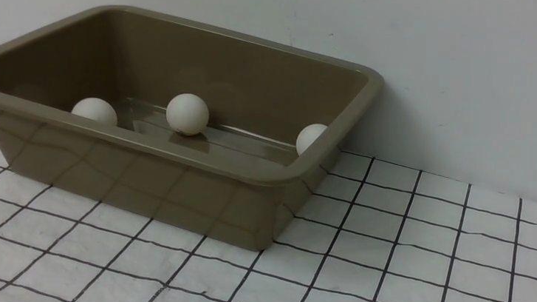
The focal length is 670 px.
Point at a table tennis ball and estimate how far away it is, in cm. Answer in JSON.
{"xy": [187, 110], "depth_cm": 64.1}
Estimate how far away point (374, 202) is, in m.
0.601
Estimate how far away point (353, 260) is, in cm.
52.8
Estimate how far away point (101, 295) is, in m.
0.466
